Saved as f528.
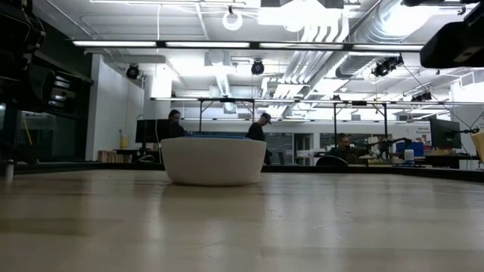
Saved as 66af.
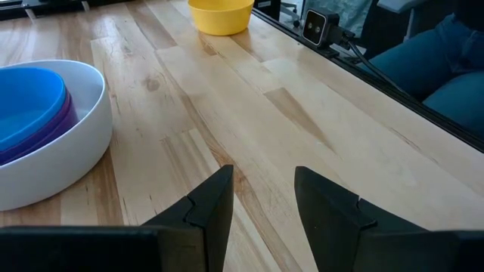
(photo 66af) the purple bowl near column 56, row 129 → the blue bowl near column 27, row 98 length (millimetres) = 95
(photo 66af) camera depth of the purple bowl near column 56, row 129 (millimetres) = 196
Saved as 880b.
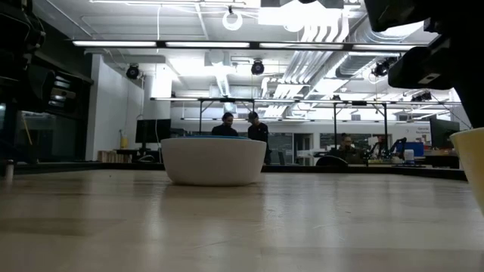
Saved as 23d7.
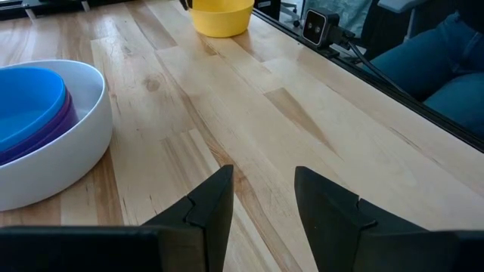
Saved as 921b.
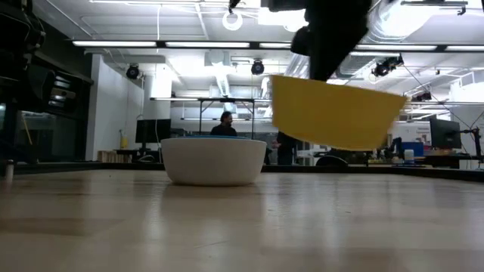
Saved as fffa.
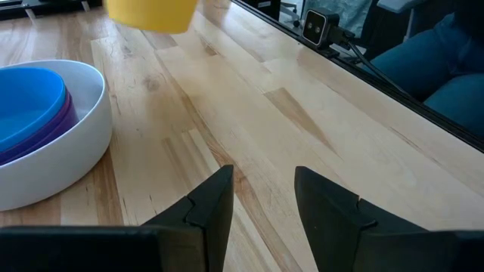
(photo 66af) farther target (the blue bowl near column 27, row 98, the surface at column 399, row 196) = blue bowl near column 27, row 98
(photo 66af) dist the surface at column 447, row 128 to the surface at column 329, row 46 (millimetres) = 192
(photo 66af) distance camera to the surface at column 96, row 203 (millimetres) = 202
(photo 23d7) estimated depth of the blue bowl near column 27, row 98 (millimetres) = 249
